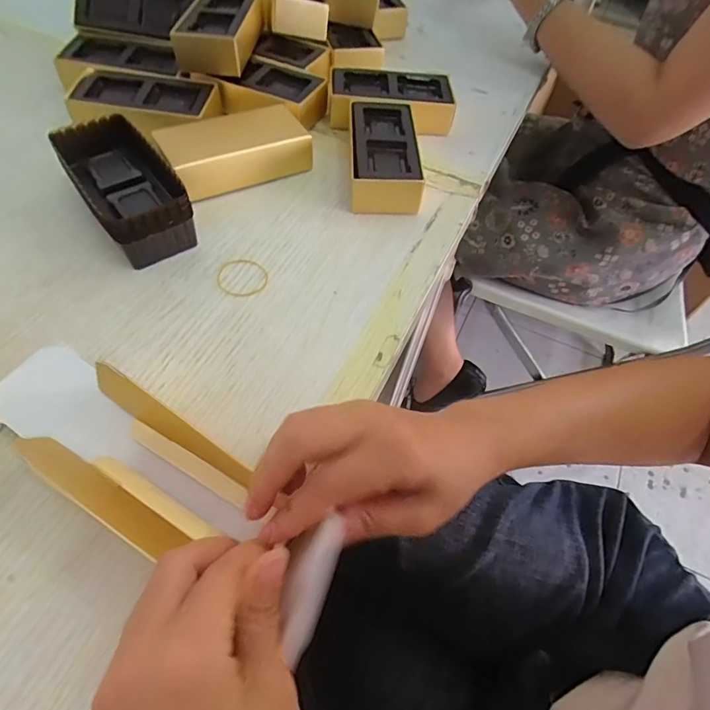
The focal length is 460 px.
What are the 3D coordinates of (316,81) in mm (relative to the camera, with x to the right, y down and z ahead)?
(-35, -251, 423)

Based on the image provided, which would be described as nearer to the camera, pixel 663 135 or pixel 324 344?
pixel 324 344

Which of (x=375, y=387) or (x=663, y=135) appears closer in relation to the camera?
(x=375, y=387)

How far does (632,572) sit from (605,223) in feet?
1.48

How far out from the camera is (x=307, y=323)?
0.31 m

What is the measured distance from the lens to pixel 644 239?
617 mm

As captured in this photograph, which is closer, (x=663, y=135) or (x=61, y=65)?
(x=61, y=65)

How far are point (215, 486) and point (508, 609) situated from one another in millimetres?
239

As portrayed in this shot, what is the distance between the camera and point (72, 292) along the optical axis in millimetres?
309

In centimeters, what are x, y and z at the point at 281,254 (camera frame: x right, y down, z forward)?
(-5.4, -7.4, 34.0)

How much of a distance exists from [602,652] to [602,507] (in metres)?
0.14

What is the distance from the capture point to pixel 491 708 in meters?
0.32

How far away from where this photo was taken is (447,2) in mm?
652

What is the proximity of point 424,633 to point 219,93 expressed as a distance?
495 mm

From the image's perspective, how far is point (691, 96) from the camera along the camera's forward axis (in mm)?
462

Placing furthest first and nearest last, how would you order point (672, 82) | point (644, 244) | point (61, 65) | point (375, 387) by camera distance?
point (644, 244) → point (672, 82) → point (61, 65) → point (375, 387)

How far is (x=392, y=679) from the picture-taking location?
14.17 inches

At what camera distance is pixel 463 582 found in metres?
0.34

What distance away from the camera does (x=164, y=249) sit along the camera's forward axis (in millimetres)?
321

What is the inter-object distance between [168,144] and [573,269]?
0.55 m

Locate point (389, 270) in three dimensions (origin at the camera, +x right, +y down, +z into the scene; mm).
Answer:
(26, -62, 340)

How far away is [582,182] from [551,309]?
0.19 meters

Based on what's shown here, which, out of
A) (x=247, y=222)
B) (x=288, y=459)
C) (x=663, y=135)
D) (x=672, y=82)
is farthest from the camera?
(x=663, y=135)
